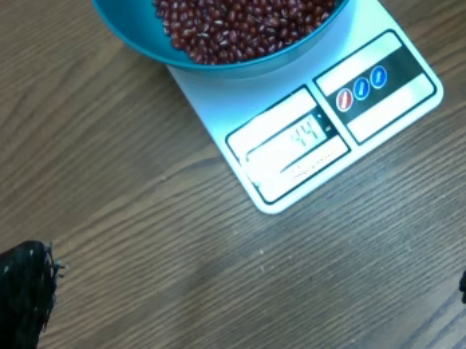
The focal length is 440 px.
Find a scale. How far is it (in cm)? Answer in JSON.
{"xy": [295, 119], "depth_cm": 29.9}
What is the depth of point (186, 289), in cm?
29.5
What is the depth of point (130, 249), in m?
0.307
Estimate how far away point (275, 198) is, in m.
0.290
